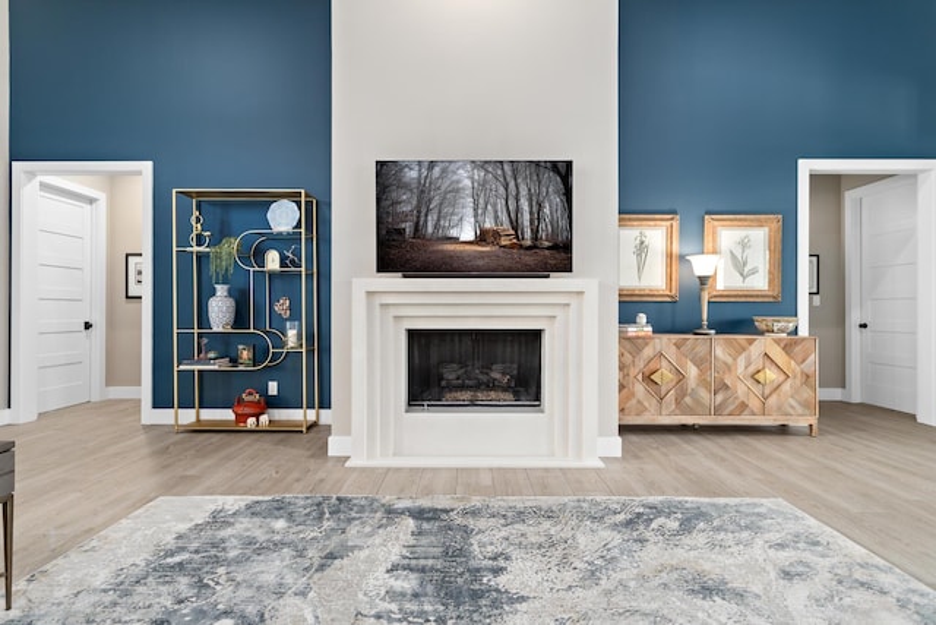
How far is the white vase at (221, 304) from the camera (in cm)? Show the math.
Endpoints: (221, 283), (221, 330)
Physical size ≈ 37.9 cm
Size in pixels = 330 - 283 = 47 px
Focal length ≈ 580 px
Distance = focal length × physical size / size in pixels = 580 × 37.9 / 47 = 467.7 cm
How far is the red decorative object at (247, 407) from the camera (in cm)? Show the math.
Endpoints: (247, 388), (247, 426)
Physical size ≈ 30.2 cm
Size in pixels = 426 - 388 = 38 px
Distance = focal length × physical size / size in pixels = 580 × 30.2 / 38 = 460.9 cm
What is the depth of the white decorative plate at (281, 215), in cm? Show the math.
Endpoints: (266, 215), (300, 215)
Physical size ≈ 28.1 cm
Size in pixels = 300 - 266 = 34 px
Distance = focal length × physical size / size in pixels = 580 × 28.1 / 34 = 479.4 cm
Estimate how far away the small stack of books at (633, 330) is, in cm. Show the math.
Endpoints: (618, 330), (653, 329)
Physical size ≈ 27.0 cm
Size in pixels = √((653 - 618)² + (330 - 329)²) = 35 px
Distance = focal length × physical size / size in pixels = 580 × 27.0 / 35 = 447.4 cm
